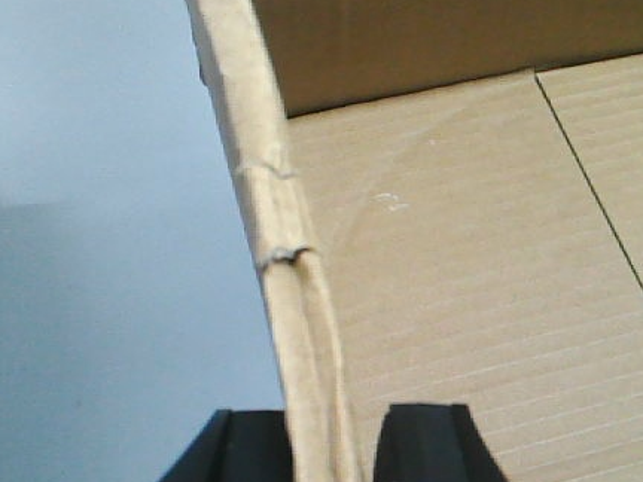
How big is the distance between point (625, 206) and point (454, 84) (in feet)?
0.32

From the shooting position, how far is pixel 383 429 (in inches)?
3.97

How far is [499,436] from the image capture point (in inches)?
11.03

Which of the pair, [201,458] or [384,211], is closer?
[201,458]

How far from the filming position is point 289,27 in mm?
299

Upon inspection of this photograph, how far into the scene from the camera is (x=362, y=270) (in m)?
0.31

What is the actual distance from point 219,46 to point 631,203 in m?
0.27

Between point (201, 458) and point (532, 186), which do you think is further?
point (532, 186)

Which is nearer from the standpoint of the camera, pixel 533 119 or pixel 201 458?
pixel 201 458

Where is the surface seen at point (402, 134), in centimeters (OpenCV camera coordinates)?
(3.8, -5.0, 34.4)

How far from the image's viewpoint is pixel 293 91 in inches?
13.20

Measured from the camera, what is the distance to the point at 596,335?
0.984ft

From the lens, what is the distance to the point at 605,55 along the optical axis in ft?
1.20

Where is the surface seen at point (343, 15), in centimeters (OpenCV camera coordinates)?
(0.9, -9.2, 30.1)

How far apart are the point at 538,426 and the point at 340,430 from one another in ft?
0.71

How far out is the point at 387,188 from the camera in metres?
0.33

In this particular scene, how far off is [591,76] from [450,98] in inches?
2.88

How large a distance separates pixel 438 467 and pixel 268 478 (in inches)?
0.78

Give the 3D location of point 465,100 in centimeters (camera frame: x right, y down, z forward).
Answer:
(6.9, -6.8, 35.4)

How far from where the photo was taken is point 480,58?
346 millimetres
